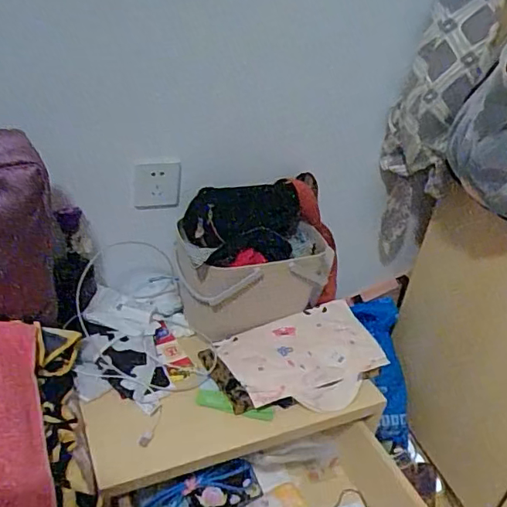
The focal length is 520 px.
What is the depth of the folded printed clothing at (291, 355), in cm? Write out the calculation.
Opposite edges: (243, 387), (376, 341)
Actual size ≈ 25.0 cm
Apparent size = √((376 - 243)² + (387 - 341)²) = 141 px
Distance = focal length · actual size / apparent size = 520 · 25.0 / 141 = 92.2 cm
